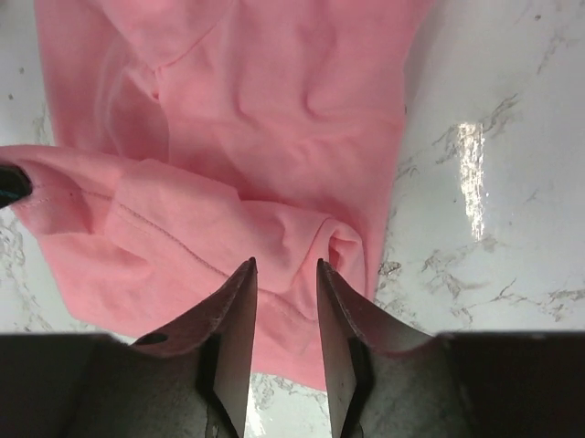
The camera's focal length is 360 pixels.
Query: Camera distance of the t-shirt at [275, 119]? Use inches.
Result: about 6.7 inches
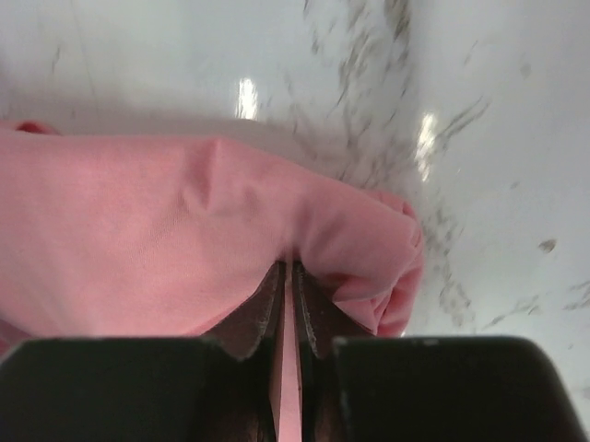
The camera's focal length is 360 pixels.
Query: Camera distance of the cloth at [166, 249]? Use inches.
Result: about 5.7 inches
